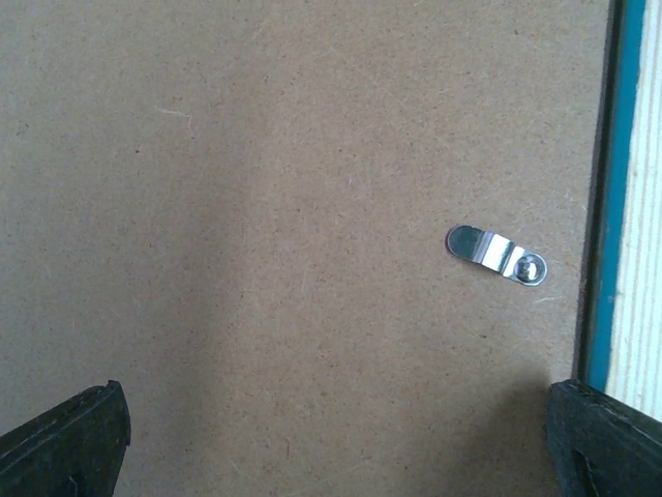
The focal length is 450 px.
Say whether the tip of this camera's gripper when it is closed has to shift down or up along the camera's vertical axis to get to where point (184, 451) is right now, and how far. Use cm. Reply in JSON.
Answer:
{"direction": "down", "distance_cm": 1.9}

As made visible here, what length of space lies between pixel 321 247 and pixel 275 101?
0.043m

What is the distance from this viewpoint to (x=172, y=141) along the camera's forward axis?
0.127 meters

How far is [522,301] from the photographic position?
0.367 feet

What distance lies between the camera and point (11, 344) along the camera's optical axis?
12.6 cm

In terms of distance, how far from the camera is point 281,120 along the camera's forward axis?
0.408 feet

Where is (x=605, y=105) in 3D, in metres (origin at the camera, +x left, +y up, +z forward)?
(-0.071, 0.037, 0.115)

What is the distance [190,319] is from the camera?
12.1cm

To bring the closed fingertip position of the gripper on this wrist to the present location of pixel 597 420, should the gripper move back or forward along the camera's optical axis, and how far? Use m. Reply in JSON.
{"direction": "back", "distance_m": 0.019}

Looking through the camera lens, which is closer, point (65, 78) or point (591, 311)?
point (591, 311)

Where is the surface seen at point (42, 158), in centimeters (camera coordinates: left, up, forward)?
(8.6, 2.7, 13.2)

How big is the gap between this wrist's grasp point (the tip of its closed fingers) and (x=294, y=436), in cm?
2.6

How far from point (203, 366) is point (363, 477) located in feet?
0.165

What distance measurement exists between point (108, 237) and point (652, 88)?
0.151 meters

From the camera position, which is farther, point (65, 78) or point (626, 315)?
point (65, 78)

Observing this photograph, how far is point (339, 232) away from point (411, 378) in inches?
1.63

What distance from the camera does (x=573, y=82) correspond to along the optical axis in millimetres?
117

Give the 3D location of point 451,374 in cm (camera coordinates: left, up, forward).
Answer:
(-3.0, -3.1, 11.2)

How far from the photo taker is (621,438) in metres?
0.070

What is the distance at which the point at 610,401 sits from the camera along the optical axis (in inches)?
3.14

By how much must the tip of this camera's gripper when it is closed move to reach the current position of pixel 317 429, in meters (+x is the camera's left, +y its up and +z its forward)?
(0.004, -0.012, 0.019)

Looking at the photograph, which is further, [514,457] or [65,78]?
[65,78]

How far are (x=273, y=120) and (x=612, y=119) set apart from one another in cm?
8.9

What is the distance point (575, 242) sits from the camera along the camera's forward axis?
112 millimetres

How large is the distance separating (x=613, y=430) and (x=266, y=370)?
0.254 feet
